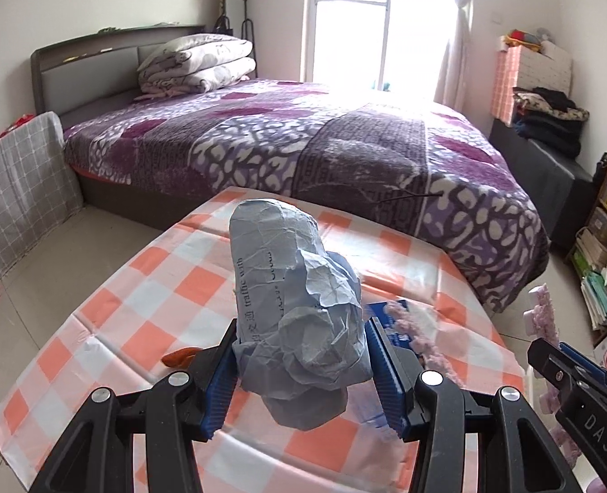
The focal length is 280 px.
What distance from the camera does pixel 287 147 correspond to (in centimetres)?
56.8

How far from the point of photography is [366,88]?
2.254 metres

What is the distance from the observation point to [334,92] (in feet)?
4.361

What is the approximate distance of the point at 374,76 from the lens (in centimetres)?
214.7

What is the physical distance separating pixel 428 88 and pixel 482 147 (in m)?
1.741

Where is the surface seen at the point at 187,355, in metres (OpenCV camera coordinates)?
(-0.123, 0.114, 0.259)

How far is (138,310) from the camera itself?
1.046 ft

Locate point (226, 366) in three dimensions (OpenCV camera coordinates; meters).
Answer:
(-0.026, 0.041, 0.086)

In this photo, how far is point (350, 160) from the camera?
523mm

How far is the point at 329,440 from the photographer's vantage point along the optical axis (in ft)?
0.712

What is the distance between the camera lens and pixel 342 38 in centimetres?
200.8

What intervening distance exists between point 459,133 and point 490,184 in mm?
466

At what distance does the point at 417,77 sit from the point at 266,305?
264.4 cm

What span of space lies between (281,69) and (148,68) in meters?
1.399

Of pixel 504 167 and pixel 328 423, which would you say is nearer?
pixel 328 423

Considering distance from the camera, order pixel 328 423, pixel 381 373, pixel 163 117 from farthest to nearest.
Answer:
pixel 163 117 > pixel 328 423 > pixel 381 373

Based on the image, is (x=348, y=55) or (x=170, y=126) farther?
(x=348, y=55)

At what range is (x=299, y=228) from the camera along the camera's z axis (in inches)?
3.91

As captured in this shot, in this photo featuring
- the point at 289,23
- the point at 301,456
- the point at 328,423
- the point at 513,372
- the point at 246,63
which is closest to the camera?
the point at 301,456

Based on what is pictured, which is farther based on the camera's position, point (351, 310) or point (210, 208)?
point (210, 208)

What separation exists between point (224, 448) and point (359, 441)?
130mm

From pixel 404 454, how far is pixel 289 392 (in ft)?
0.715

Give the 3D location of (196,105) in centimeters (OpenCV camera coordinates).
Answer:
(-48.5, -64.7, 108.0)
